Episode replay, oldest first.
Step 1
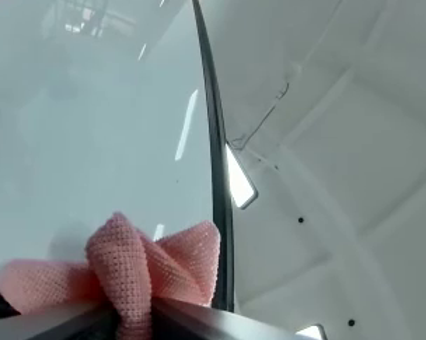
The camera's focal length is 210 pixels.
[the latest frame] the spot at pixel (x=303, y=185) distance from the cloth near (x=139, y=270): 2.57 metres
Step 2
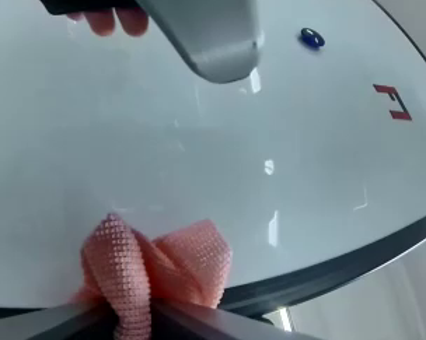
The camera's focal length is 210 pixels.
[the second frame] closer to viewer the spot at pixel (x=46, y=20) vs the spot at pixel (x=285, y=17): the spot at pixel (x=46, y=20)
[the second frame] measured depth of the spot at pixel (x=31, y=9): 0.18 metres
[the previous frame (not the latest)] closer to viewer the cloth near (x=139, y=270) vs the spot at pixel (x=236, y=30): the cloth near (x=139, y=270)
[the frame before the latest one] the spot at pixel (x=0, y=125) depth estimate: 0.09 metres
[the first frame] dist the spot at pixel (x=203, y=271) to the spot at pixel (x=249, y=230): 2.76 metres
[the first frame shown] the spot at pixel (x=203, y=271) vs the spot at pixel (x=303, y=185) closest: the spot at pixel (x=203, y=271)
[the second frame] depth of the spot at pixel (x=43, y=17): 0.18 metres
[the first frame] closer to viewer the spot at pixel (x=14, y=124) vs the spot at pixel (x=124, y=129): the spot at pixel (x=14, y=124)
